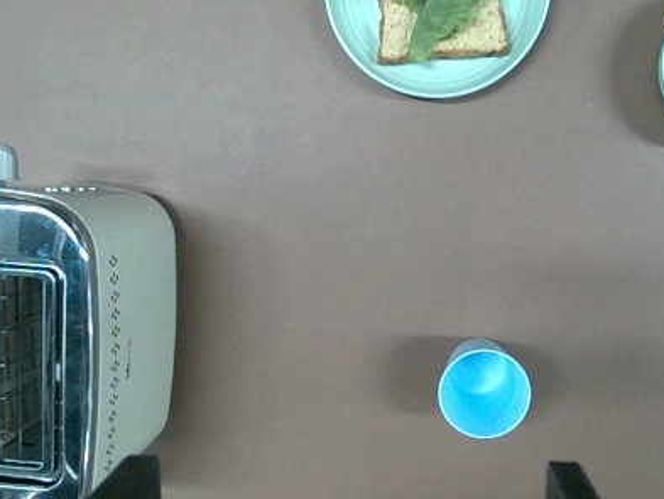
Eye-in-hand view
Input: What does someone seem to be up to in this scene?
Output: Making a sandwich
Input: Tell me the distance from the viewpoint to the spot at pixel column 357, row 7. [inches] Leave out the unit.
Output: 23.2
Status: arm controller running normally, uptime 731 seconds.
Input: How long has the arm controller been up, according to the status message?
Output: The arm controller has been up for 731 seconds.
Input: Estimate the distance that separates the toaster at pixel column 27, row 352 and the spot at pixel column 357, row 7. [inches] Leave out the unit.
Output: 15.6
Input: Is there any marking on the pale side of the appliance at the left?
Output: Yes, it has a row of small dark clusters of marks running along it.
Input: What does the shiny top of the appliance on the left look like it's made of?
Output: Polished metal
